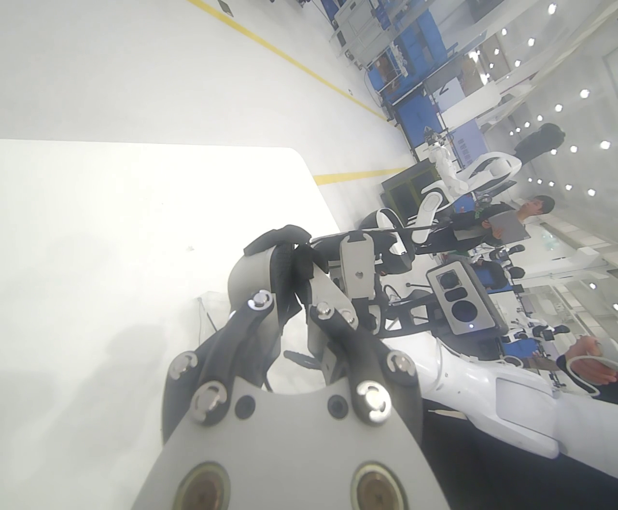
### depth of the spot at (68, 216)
About 257 millimetres

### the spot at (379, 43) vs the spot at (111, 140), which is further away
The spot at (379, 43)

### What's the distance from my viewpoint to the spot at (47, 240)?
About 239 millimetres

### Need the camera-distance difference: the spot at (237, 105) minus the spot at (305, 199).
About 956 millimetres

